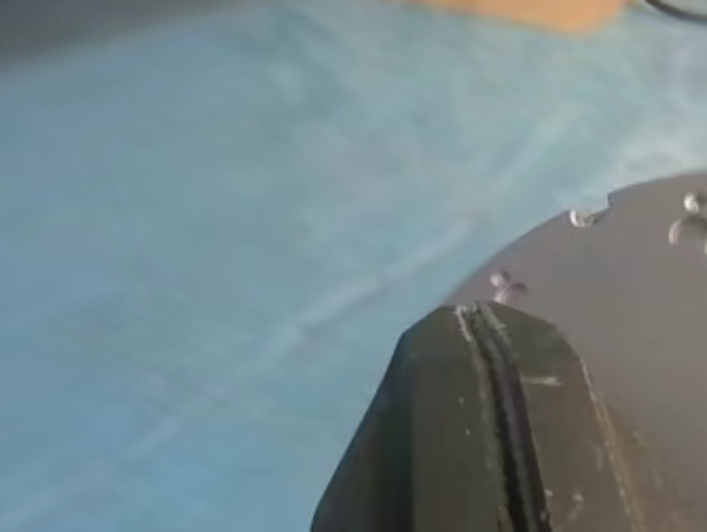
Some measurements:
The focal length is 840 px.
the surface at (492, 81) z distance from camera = 16.6 inches
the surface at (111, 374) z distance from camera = 8.3 inches
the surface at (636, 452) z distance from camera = 2.8 inches
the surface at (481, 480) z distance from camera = 2.6 inches
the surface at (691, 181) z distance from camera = 4.4 inches
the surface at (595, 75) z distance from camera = 17.3 inches
